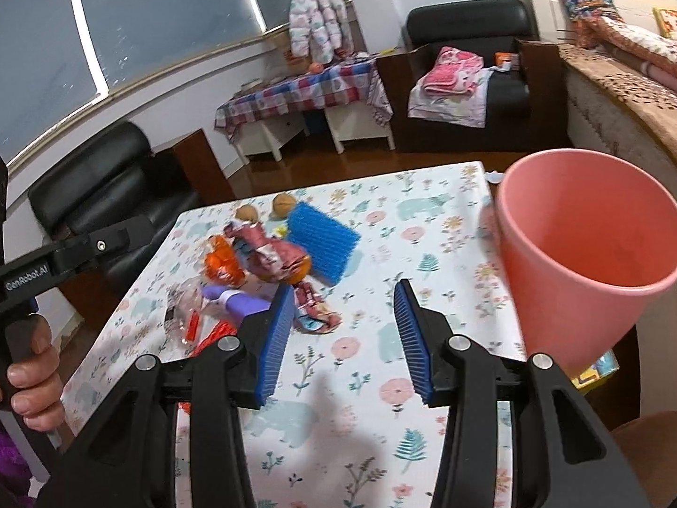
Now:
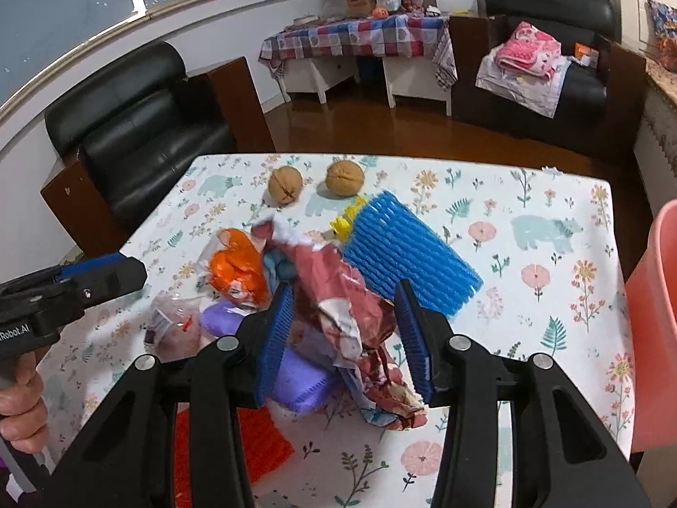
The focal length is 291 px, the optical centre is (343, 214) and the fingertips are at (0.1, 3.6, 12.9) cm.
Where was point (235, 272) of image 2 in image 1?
[220, 262]
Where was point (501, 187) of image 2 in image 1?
[389, 187]
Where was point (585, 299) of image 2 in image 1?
[453, 238]
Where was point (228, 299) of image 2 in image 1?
[218, 282]
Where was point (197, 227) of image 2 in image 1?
[190, 258]
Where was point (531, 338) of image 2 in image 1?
[410, 269]
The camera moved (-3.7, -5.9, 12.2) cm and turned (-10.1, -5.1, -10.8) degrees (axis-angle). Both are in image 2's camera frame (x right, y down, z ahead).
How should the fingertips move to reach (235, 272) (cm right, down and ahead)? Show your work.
Same point in image 1: (220, 262)
Lens distortion: small
Without the rotation = (220, 262) rotated by (10.1, 5.1, 10.8) degrees = (248, 189)
Shift in y = 189 - 272 = -83 px
Pixels from centre = 189 - 214 = -25 px
Depth = (focal length * move down - pixels from centre * move ahead) / shift = (291 * (-5.9) - (-25) * 12.2) / (-83) = (-1716.9 - (-305)) / (-83) = -1411.9 / (-83) = 17.0 cm
Right of the camera ~ -6.8 cm
Down from the camera ~ 3.7 cm
Offset = (right, down, depth) - fingertips = (-6.8, 3.7, 17.0) - (0.1, 3.6, 12.9) = (-6.9, 0.1, 4.1) cm
Would closing now pinch that exact spot? no
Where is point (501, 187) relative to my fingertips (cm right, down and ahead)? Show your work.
Same point in image 1: (389, 187)
Lens distortion: too large to triangulate
Depth ~ 23.2 cm
Right of the camera ~ 14.1 cm
Down from the camera ~ -2.4 cm
Offset = (right, down, depth) - fingertips = (14.1, -2.4, 23.2) - (0.1, 3.6, 12.9) = (14.0, -6.0, 10.3) cm
Would closing now pinch that exact spot? no
